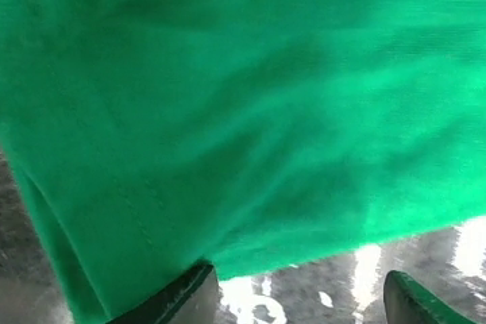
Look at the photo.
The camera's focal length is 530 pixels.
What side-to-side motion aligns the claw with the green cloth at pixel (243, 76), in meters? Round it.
left by 0.01 meters
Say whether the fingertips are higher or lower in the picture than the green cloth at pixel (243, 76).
lower
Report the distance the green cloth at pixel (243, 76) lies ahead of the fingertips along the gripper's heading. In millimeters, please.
12 millimeters
